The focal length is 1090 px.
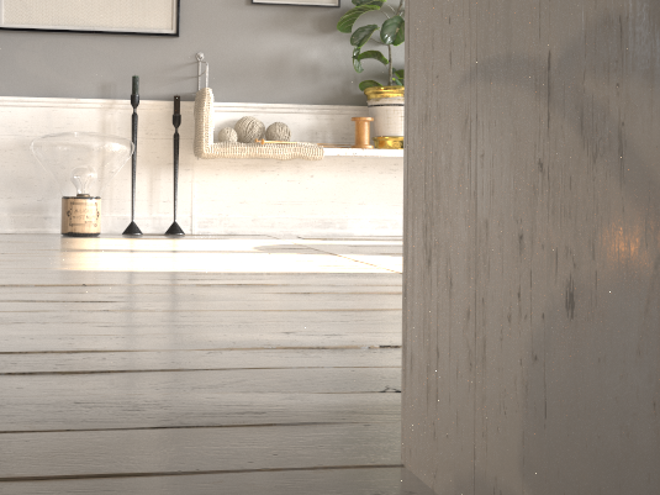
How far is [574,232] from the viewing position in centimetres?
62

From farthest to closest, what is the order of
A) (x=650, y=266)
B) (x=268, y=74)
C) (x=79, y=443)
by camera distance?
(x=268, y=74), (x=79, y=443), (x=650, y=266)

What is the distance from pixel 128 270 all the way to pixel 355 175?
2.35 m

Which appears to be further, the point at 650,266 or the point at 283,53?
the point at 283,53

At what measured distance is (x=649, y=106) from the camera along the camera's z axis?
54 cm

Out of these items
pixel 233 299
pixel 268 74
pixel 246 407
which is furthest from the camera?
pixel 268 74

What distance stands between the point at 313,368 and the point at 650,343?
0.87 meters

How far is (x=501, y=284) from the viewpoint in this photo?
0.72 metres

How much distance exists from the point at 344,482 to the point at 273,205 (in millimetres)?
4127

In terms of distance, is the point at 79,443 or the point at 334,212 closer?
the point at 79,443

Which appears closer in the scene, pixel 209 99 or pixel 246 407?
pixel 246 407

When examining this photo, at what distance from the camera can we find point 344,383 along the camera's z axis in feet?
4.25

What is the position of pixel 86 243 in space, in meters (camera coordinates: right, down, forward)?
(-0.89, -0.01, 3.98)

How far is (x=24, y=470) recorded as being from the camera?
34.5 inches

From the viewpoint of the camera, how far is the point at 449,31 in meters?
0.81

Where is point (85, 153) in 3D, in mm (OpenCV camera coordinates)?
(-982, -375, 4323)

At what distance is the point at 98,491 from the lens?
83cm

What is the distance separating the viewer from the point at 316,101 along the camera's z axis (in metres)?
5.00

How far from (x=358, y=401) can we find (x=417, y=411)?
0.98 ft

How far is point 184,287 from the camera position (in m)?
2.42

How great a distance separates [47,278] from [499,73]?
1975 mm

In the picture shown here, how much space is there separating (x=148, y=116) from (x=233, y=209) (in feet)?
1.86

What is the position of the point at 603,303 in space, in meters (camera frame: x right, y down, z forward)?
(0.14, 0.03, 0.59)
